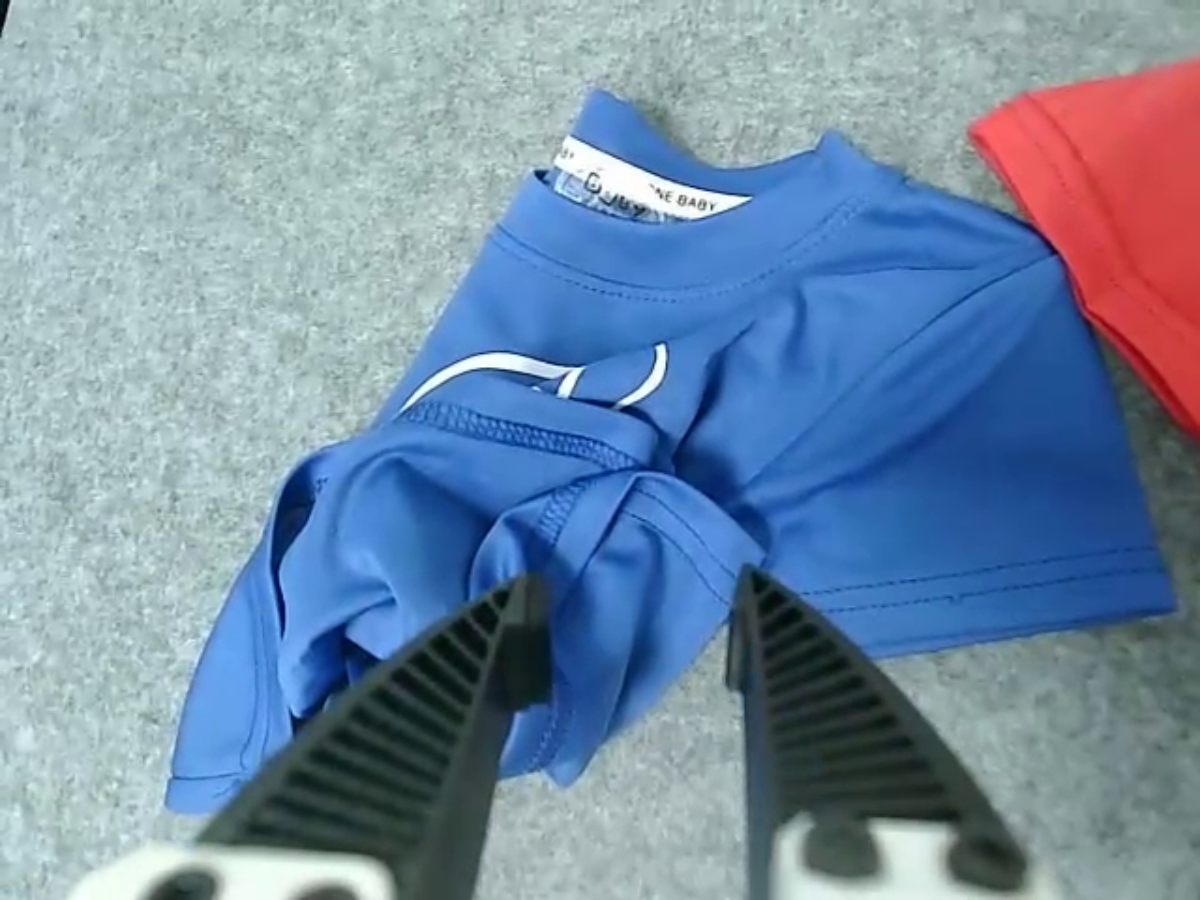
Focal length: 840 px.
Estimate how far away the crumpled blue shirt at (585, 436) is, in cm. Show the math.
Actual size ≈ 23.9 cm
Edge pixels: (265, 528), (1074, 296)
Size in the image = √((1074 - 265)² + (528 - 296)²) = 842 px
Distance from the camera = focal length × actual size / size in the image = 840 × 23.9 / 842 = 23.8 cm
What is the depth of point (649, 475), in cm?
22.9
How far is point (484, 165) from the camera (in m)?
0.300
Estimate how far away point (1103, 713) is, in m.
0.223
